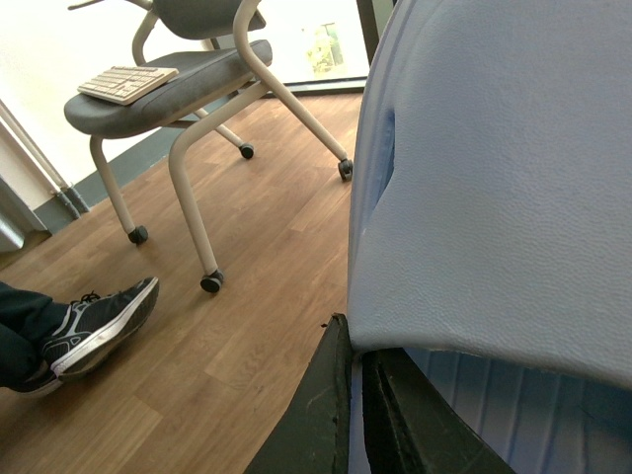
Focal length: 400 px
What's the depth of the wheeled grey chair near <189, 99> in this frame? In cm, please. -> 74.4 centimeters.
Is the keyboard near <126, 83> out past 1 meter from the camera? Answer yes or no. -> No.
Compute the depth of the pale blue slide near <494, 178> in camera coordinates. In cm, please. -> 6.9 centimeters.
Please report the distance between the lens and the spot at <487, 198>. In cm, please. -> 6.9 centimeters.
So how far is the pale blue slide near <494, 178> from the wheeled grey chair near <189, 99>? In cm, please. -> 77.3 centimeters.
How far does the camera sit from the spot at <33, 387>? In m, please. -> 0.734 meters.
